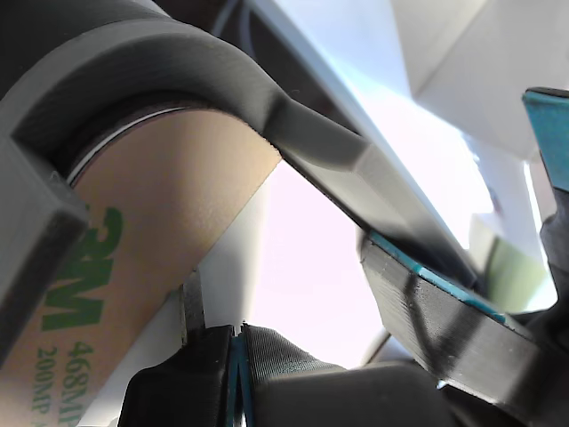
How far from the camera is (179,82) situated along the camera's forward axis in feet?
0.309

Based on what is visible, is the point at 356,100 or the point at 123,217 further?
the point at 356,100

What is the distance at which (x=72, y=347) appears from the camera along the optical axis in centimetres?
9.7

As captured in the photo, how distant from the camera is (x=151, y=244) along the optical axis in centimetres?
9.9

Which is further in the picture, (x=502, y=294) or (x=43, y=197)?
(x=502, y=294)

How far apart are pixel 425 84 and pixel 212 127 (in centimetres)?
24.2

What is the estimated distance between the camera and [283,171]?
11.4 centimetres

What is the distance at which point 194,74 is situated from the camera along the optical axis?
0.095m

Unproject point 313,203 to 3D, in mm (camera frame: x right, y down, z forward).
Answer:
(4, -5, 126)

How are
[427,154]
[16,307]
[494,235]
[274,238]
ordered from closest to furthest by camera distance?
[16,307] → [274,238] → [427,154] → [494,235]

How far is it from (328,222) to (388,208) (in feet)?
0.059

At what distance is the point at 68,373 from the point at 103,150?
0.042 metres

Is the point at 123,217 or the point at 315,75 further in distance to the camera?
the point at 315,75

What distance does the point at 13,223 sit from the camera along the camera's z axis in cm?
6.9

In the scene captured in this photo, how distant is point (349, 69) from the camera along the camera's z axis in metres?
0.272

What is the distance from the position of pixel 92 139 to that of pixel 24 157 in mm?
12

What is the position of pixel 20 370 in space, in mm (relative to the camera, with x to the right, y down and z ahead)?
(-46, 24, 90)

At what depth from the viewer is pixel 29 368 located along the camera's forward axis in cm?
9.2

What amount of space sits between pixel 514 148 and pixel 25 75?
0.251m

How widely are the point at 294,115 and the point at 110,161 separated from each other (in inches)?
1.56

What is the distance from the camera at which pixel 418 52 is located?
297 millimetres

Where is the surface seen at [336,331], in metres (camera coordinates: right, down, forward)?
(0.011, 0.027, 0.162)

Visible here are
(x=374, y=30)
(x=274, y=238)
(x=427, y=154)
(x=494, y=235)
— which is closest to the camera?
(x=274, y=238)
